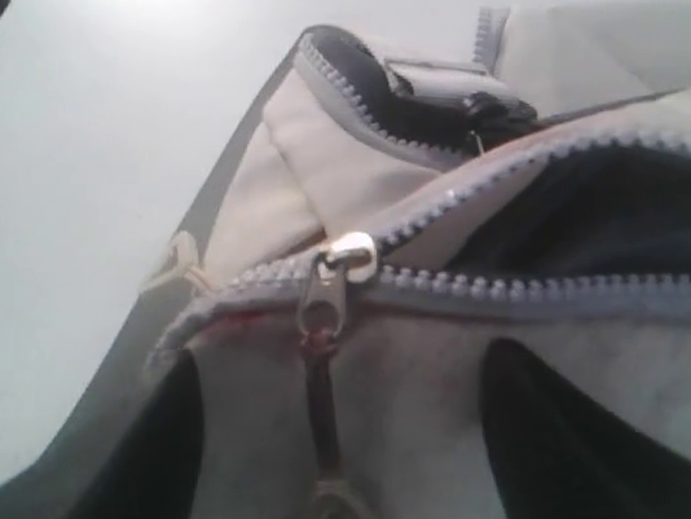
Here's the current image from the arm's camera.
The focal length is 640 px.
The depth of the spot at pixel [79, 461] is 0.082m.
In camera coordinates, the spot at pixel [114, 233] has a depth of 0.296m.
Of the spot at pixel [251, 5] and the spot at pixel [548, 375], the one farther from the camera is the spot at pixel [251, 5].
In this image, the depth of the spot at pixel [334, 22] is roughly 0.318m.
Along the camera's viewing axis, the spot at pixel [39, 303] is 0.291m out.
